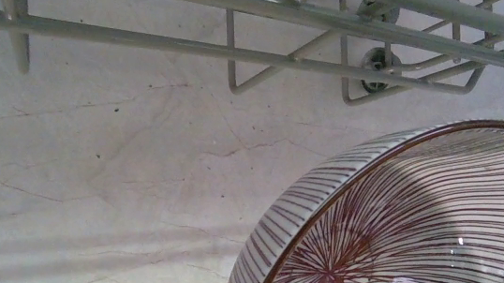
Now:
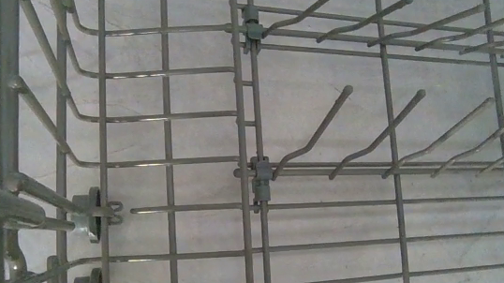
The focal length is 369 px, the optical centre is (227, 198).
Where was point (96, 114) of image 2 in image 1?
out of view
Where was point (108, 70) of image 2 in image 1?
out of view
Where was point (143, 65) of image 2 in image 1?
out of view
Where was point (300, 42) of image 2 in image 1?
out of view
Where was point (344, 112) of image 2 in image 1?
out of view
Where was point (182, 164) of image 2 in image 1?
out of view
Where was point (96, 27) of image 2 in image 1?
out of view
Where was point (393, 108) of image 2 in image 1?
out of view
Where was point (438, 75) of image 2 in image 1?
out of view
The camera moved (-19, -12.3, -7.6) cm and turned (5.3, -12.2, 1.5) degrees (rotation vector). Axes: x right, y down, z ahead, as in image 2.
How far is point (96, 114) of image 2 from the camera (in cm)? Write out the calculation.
In image 1: out of view, so can't triangulate
Depth ≈ 26.3 cm
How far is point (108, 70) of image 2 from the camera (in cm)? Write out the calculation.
In image 1: out of view, so can't triangulate
Depth ≈ 26.9 cm
